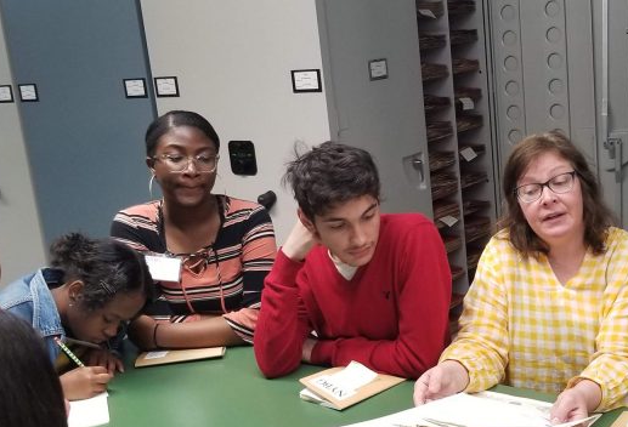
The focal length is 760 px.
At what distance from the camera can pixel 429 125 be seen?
3.55m

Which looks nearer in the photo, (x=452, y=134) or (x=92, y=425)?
(x=92, y=425)

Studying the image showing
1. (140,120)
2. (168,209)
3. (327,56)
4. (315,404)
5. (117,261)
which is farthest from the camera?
(140,120)

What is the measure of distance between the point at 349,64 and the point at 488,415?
6.22 ft

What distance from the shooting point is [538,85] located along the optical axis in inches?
138

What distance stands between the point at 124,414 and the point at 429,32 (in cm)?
246

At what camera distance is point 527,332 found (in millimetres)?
1720

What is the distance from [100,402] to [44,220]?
233 centimetres

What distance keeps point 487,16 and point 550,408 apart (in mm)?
2553

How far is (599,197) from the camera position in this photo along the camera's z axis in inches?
68.0

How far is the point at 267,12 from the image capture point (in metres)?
2.87

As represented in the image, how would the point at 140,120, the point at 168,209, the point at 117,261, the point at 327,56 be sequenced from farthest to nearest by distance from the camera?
the point at 140,120
the point at 327,56
the point at 168,209
the point at 117,261

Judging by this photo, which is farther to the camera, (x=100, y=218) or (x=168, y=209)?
(x=100, y=218)

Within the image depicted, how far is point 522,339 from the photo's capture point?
1725 mm

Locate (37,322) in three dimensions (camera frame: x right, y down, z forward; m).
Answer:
(-0.66, 0.26, 1.83)

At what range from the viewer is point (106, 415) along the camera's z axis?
167 cm

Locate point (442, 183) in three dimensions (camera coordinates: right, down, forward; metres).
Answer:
(0.60, -0.14, 3.55)

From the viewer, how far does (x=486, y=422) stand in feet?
4.06

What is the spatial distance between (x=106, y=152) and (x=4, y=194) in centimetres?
85

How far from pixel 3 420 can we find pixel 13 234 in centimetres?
352

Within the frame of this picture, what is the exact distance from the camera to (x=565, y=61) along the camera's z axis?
336 cm

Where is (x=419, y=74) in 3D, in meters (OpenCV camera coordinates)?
(0.46, -0.60, 3.33)
